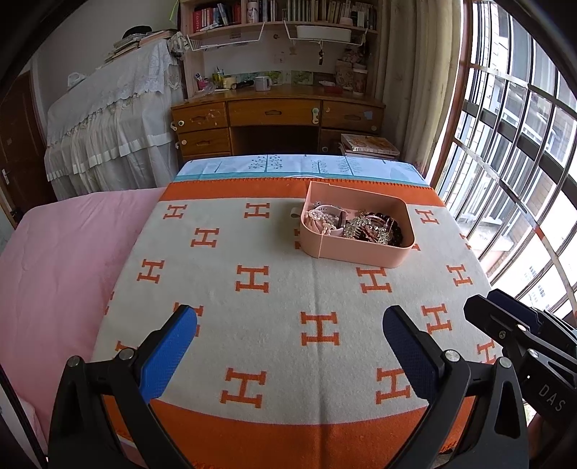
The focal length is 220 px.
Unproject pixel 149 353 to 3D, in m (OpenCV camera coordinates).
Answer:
(-0.053, 0.042, 0.065)

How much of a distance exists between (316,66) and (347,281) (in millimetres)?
1571

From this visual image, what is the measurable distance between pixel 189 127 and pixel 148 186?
48.0cm

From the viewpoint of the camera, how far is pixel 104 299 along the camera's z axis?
40.6 centimetres

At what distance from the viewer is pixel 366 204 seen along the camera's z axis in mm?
384

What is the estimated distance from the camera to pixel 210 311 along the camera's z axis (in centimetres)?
27.1

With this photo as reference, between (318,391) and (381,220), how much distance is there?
0.290m

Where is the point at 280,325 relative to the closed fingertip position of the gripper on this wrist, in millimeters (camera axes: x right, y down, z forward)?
(-8, 64, 128)

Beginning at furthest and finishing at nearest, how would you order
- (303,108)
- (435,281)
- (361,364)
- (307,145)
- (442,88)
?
(307,145) > (303,108) > (442,88) > (435,281) > (361,364)

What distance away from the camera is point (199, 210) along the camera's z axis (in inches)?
16.08

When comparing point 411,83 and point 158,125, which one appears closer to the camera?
point 411,83

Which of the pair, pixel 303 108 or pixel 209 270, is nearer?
pixel 209 270

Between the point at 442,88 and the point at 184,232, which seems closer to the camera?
the point at 184,232

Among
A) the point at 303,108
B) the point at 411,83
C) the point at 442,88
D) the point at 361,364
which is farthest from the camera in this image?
the point at 303,108

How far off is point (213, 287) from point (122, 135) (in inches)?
52.38

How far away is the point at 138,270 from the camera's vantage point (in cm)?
31.1

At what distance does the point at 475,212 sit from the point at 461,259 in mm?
1322

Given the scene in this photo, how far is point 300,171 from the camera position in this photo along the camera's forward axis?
0.504m

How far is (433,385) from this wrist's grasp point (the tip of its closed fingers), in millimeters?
94

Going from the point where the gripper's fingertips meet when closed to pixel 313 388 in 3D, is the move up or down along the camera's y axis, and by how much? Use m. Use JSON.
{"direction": "down", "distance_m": 0.123}

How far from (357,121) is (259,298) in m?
1.103

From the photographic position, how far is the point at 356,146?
860 millimetres

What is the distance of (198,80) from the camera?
3.628 feet

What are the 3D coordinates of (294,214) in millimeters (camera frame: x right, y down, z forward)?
(14, -55, 396)

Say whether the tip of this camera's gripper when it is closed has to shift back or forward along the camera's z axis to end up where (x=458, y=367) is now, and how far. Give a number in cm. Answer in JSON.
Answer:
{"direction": "back", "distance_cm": 7.7}

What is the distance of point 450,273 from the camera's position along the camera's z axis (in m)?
0.300

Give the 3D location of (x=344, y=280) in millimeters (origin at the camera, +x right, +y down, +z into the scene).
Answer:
(81, 50, 302)
